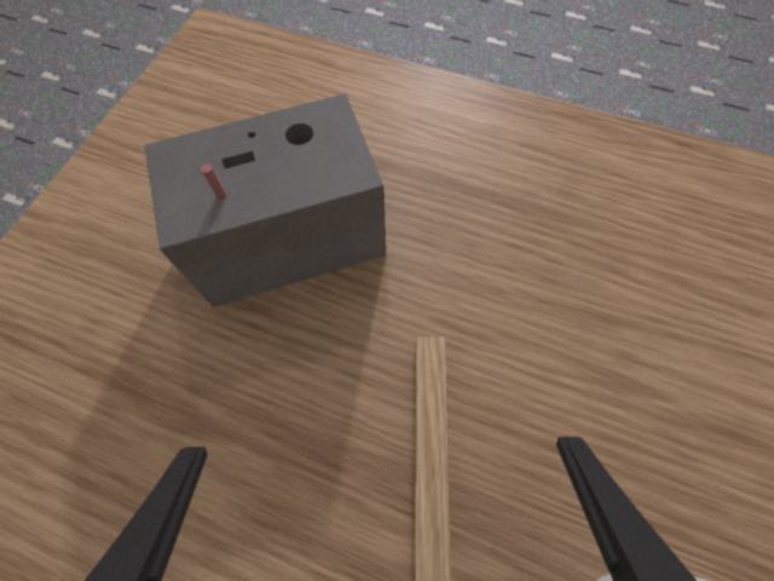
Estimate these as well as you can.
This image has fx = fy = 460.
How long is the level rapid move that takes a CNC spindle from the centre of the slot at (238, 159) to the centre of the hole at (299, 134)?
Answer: around 3.5 cm
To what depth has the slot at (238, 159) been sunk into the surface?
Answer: around 0.7 cm
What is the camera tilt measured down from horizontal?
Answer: around 65°
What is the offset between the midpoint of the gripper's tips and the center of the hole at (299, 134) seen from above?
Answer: around 17.2 cm
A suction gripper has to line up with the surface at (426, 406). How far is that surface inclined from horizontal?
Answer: around 0°
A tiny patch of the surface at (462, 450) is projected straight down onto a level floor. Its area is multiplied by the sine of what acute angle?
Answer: around 90°
